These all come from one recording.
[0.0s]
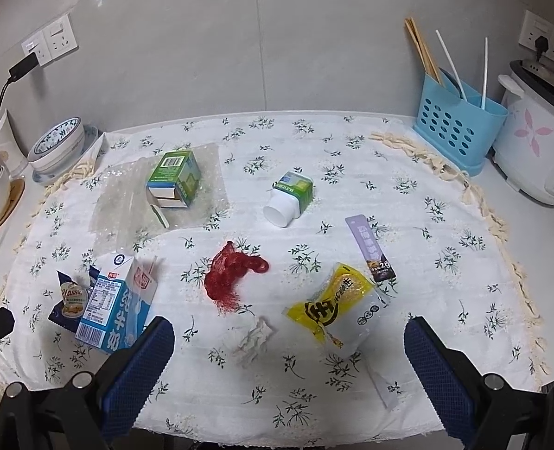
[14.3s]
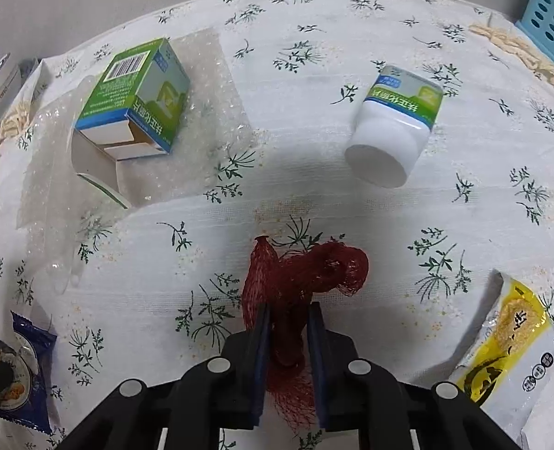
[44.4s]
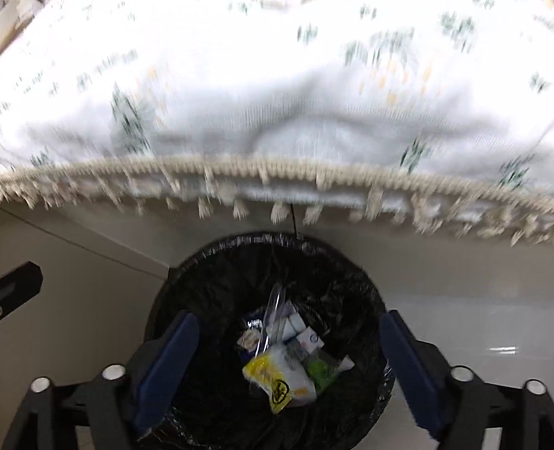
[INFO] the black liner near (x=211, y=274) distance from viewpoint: 346 millimetres
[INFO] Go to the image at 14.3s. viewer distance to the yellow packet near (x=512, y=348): 106 millimetres
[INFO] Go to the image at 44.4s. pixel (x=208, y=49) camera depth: 122 millimetres
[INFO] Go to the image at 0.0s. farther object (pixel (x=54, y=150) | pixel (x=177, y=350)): pixel (x=54, y=150)
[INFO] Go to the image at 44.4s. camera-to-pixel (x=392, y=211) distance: 175 millimetres
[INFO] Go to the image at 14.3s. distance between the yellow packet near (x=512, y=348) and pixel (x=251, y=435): 151 millimetres
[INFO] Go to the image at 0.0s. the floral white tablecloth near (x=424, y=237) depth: 347 millimetres
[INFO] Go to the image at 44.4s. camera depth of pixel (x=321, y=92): 108 millimetres
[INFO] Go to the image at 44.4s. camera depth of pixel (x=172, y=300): 315 millimetres
